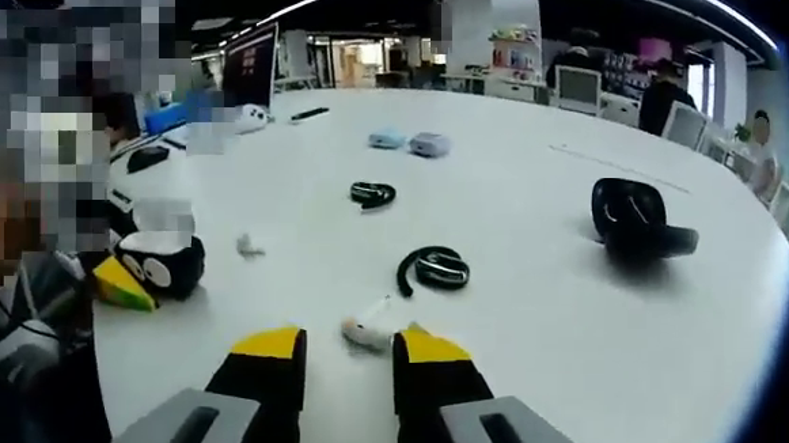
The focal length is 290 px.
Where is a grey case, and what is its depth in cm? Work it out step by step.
Location: (431, 143)
Endpoints: (409, 143), (448, 147)
Size in pixels = √((448 - 409)² + (147 - 143)²) = 39 px
Real size ≈ 5.2 cm
Depth = focal length × real size / size in pixels = 290 × 5.2 / 39 = 38.7 cm
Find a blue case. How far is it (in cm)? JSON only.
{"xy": [386, 139], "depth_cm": 39.7}
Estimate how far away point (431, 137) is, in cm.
36.3
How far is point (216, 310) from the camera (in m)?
0.146
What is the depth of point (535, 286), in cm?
14.2
